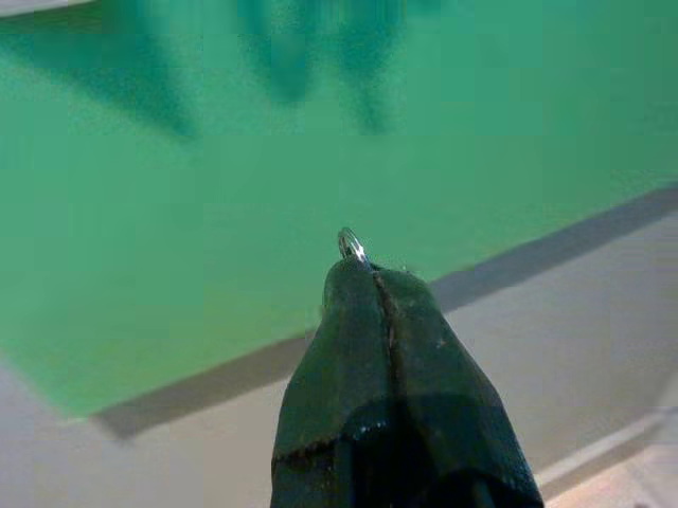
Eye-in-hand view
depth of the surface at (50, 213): 6.5 inches
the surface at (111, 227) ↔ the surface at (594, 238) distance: 13.2 inches
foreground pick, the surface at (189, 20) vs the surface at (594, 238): The surface at (189, 20)
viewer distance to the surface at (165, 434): 11.0 inches
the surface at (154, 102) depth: 6.2 inches
